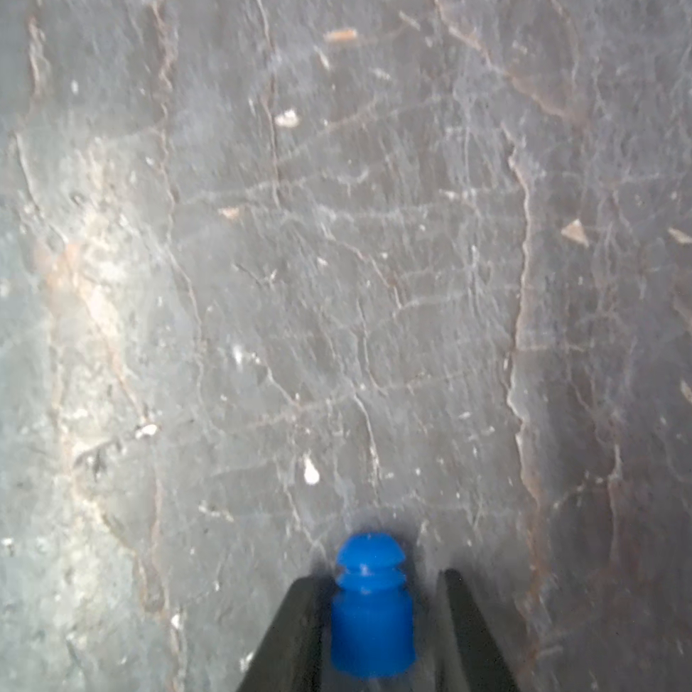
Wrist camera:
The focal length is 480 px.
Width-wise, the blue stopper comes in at 1.6 centimeters.
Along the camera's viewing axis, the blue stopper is 9.1 centimeters out.
